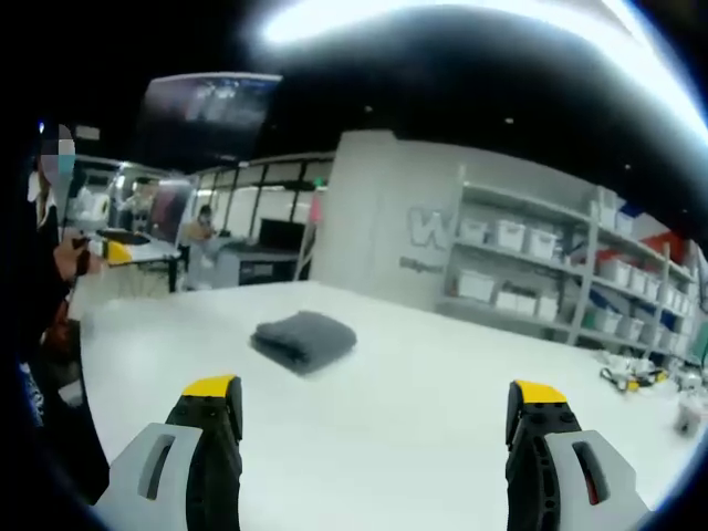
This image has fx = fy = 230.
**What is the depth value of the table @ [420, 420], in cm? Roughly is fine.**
Approximately 32cm

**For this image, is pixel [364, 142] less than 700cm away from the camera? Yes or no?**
Yes

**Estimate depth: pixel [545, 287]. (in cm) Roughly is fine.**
Approximately 256cm

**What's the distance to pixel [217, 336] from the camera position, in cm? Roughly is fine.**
Approximately 44cm

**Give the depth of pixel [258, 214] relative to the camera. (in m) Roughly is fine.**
Approximately 4.24m

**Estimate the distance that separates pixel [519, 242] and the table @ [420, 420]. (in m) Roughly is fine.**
Approximately 2.45m

